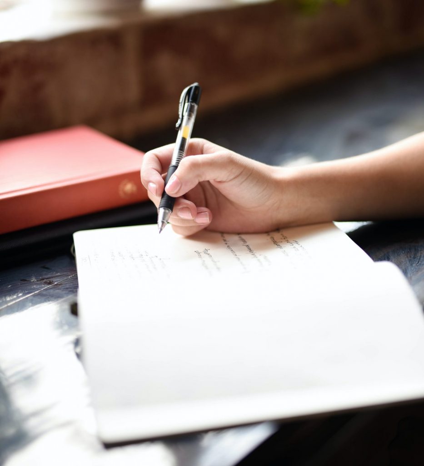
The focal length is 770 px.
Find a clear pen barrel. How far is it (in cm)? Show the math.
Location: (184, 134)
Edge pixels: (175, 164), (193, 103)
Size in the image = √((193 - 175)² + (164 - 103)²) = 64 px
True size ≈ 5.5 cm
Distance = focal length × true size / size in the image = 770 × 5.5 / 64 = 66.2 cm
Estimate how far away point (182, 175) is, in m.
0.62
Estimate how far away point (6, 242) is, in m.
0.65
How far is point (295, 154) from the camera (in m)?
0.87
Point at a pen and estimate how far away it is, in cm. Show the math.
Location: (179, 145)
Edge pixels: (160, 232), (195, 82)
Size in the image = √((195 - 160)² + (232 - 82)²) = 154 px
True size ≈ 13.3 cm
Distance = focal length × true size / size in the image = 770 × 13.3 / 154 = 66.5 cm
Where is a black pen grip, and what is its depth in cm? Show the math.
Location: (165, 196)
Edge pixels: (166, 208), (172, 165)
Size in the image = √((172 - 166)² + (208 - 165)²) = 43 px
True size ≈ 3.6 cm
Distance = focal length × true size / size in the image = 770 × 3.6 / 43 = 64.5 cm
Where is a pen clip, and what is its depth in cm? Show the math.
Location: (183, 103)
Edge pixels: (175, 129), (190, 84)
Size in the image = √((190 - 175)² + (129 - 84)²) = 47 px
True size ≈ 4.2 cm
Distance = focal length × true size / size in the image = 770 × 4.2 / 47 = 68.8 cm
